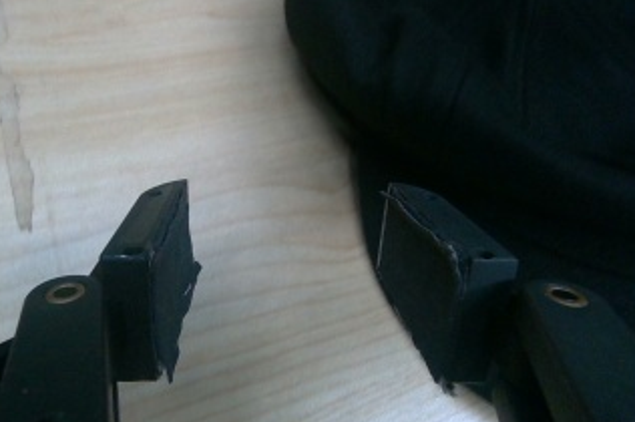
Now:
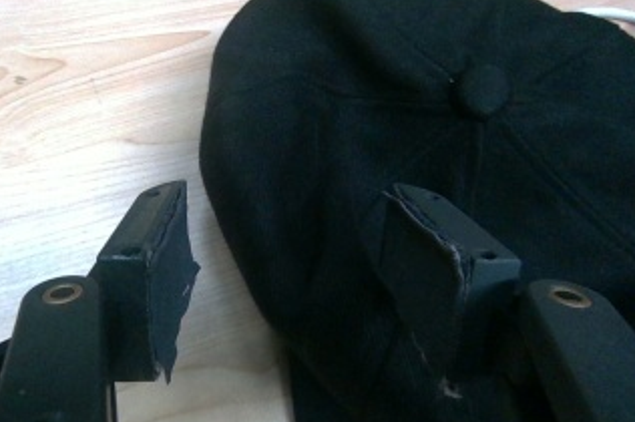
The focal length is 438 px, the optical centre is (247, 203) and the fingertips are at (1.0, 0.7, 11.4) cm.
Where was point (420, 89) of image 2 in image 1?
out of view
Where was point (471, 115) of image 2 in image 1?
out of view
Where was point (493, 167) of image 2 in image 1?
[542, 20]
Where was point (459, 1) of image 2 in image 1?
out of view
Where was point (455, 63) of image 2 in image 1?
out of view
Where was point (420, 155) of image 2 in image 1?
[475, 13]
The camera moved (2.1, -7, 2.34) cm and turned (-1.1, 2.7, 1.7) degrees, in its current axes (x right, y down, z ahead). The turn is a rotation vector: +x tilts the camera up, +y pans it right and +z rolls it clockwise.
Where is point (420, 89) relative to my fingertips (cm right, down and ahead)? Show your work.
In image 1: out of view, so can't triangulate
Depth by eye ~ 16.1 cm
Right of the camera = (x - centre x) * depth / focal length = (420 - 247) * 16.1 / 438 = 6.4 cm
Down from the camera = (y - centre y) * depth / focal length = (89 - 203) * 16.1 / 438 = -4.2 cm
From the fingertips = (right, down, depth) - fingertips = (6.4, -4.2, 16.1) - (1.0, 0.7, 11.4) = (5.4, -4.9, 4.7) cm
If I closed now, would that point be between the fingertips? no
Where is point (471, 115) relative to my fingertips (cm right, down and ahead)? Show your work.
In image 1: out of view, so can't triangulate
Depth by eye ~ 15.5 cm
Right of the camera = (x - centre x) * depth / focal length = (471 - 247) * 15.5 / 438 = 7.9 cm
Down from the camera = (y - centre y) * depth / focal length = (115 - 203) * 15.5 / 438 = -3.1 cm
From the fingertips = (right, down, depth) - fingertips = (7.9, -3.1, 15.5) - (1.0, 0.7, 11.4) = (6.9, -3.8, 4.1) cm
If I closed now, would that point be between the fingertips? no
